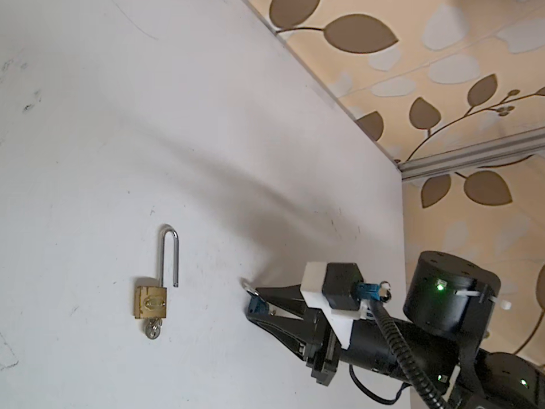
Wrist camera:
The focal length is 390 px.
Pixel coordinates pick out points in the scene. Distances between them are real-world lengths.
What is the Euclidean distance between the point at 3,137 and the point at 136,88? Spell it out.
fourteen centimetres

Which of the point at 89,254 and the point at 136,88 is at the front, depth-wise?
the point at 89,254

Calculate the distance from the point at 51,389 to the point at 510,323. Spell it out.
eighty-three centimetres

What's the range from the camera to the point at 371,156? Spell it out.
eighty-two centimetres

